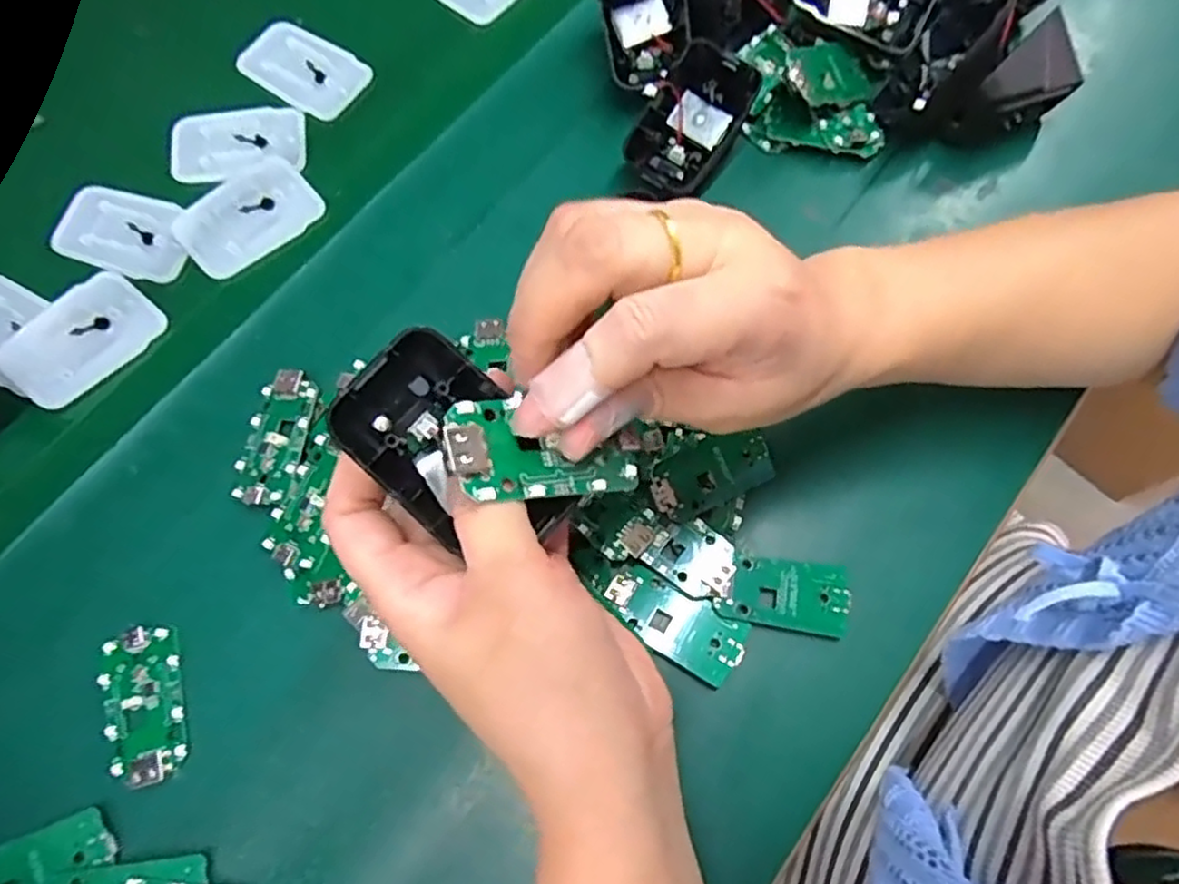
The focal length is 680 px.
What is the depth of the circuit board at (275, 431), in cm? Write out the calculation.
Endpoints: (300, 369), (251, 507)
Physical size ≈ 6.6 cm
Size in the image = √((300 − 251)² + (507 − 369)²) = 146 px
Depth = focal length × physical size / size in the image = 680 × 6.6 / 146 = 30.7 cm
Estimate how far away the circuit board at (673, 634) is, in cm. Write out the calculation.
Endpoints: (608, 581), (740, 663)
Physical size ≈ 6.8 cm
Size in the image = √((740 − 608)² + (663 − 581)²) = 155 px
Depth = focal length × physical size / size in the image = 680 × 6.8 / 155 = 29.8 cm
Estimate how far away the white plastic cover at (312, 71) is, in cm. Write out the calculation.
Endpoints: (251, 43), (357, 98)
Physical size ≈ 6.7 cm
Size in the image = √((357 − 251)² + (98 − 43)²) = 119 px
Depth = focal length × physical size / size in the image = 680 × 6.7 / 119 = 38.3 cm
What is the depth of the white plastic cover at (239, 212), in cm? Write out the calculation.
Endpoints: (188, 257), (308, 182)
Physical size ≈ 7.3 cm
Size in the image = √((308 − 188)² + (257 − 182)²) = 142 px
Depth = focal length × physical size / size in the image = 680 × 7.3 / 142 = 35.0 cm
